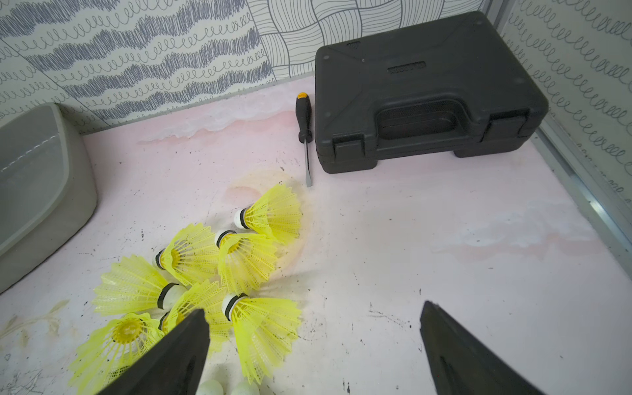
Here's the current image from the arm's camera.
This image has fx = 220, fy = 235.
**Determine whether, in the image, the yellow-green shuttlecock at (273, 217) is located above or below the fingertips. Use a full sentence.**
The yellow-green shuttlecock at (273, 217) appears above the fingertips in the image.

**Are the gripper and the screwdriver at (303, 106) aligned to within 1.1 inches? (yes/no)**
no

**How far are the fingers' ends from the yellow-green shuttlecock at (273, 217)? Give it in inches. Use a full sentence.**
The separation between the fingertips and the yellow-green shuttlecock at (273, 217) measures 5.8 inches.

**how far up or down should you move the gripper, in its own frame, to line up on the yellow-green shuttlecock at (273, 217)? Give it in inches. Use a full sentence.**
In the tool frame, the vertical correction needed to align with the yellow-green shuttlecock at (273, 217) is 1.5 inches down.

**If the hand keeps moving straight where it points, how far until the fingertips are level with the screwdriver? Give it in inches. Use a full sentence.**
The approach depth from the fingertips to the screwdriver is about 11.7 inches.

